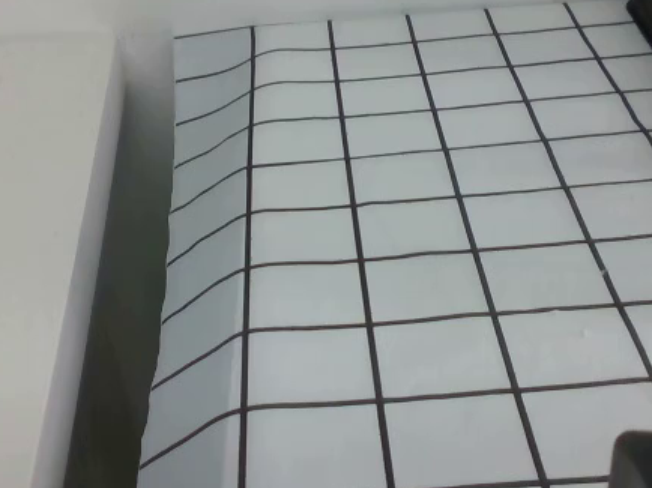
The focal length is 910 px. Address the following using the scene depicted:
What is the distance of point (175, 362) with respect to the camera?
36.2cm

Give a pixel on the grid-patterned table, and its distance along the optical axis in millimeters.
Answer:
[419, 271], 372 millimeters

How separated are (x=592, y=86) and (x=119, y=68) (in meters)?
0.277

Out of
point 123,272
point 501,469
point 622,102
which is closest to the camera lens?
point 501,469

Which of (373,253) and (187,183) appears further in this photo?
(187,183)

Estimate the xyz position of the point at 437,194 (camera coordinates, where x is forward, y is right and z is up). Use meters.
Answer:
(0.410, 0.050, 0.022)

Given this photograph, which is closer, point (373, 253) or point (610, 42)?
point (373, 253)

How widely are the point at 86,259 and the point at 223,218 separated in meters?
0.066

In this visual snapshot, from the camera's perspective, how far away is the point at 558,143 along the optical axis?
43.3 cm

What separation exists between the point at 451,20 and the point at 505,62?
6.1cm

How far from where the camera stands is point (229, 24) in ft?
1.835

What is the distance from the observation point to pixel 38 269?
405 millimetres

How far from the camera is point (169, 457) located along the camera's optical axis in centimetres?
32.6

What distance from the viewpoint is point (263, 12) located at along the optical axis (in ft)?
1.820

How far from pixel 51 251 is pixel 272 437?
0.522 feet

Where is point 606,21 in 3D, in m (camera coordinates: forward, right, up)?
(0.527, 0.160, 0.127)

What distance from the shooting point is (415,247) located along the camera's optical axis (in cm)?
38.4

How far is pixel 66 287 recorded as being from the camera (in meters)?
0.398
